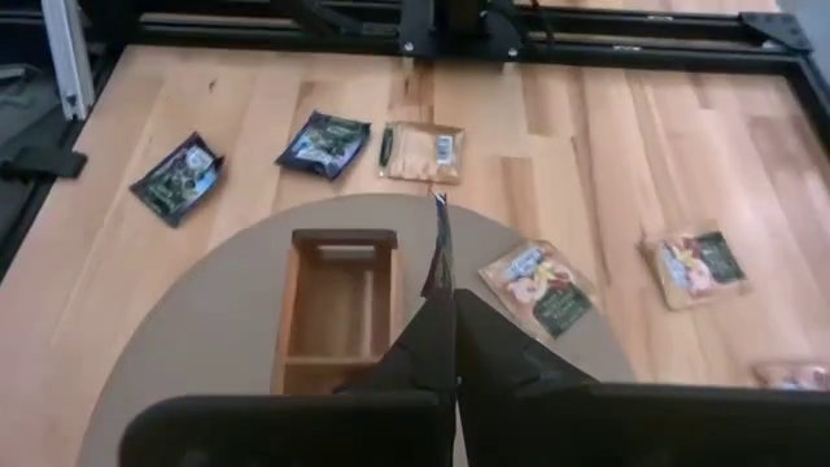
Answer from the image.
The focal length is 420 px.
<question>Before I pick it up, is the dark sachet at (174, 187) wider than 0.03 m? (yes/no)</question>
<answer>Yes.</answer>
<question>Along the viewing direction, how far away is the dark sachet at (174, 187)?</question>
<answer>Approximately 0.360 m.</answer>
